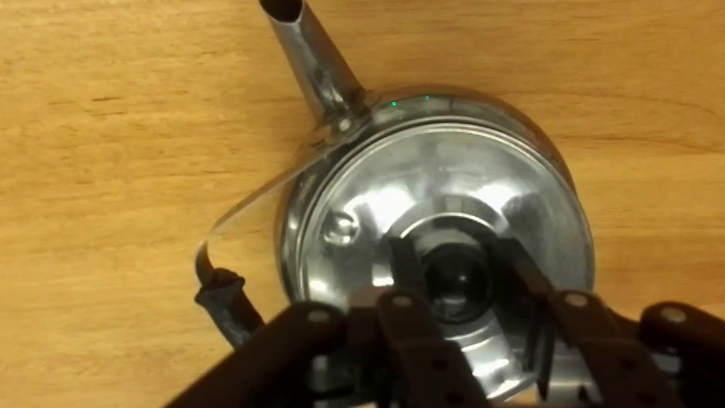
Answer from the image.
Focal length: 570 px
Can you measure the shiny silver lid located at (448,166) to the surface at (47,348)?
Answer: Estimated: 21.2 centimetres.
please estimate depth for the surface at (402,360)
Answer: Its depth is about 9.9 centimetres.
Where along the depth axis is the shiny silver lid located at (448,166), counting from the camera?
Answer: Maybe 16.9 centimetres.
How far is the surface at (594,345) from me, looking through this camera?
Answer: The camera is 10.3 centimetres from the surface at (594,345).
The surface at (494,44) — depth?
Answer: Somewhere near 24.7 centimetres.
